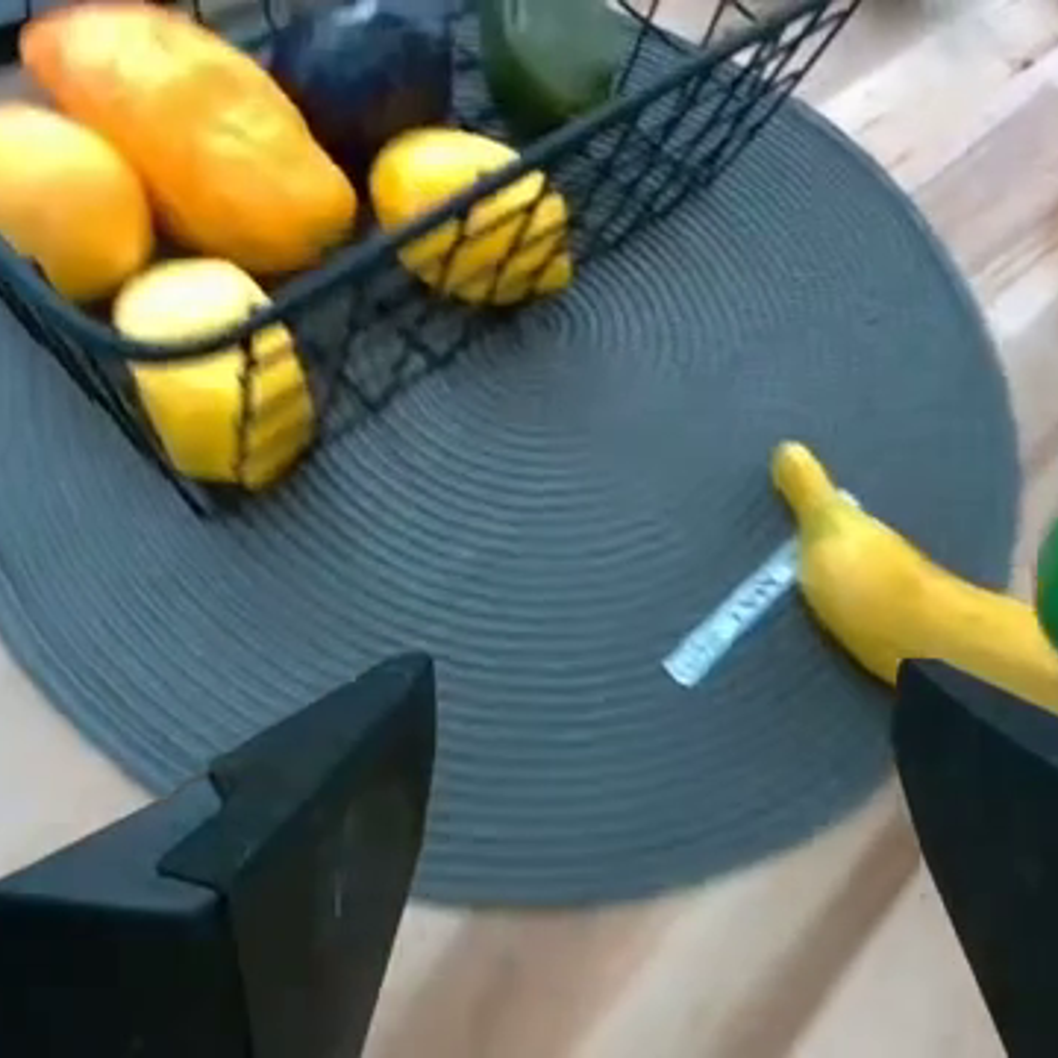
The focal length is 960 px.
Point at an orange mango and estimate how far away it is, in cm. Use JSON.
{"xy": [210, 133], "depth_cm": 28.7}
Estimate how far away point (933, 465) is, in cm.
34.7
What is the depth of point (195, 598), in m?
0.269
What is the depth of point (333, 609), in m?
0.276
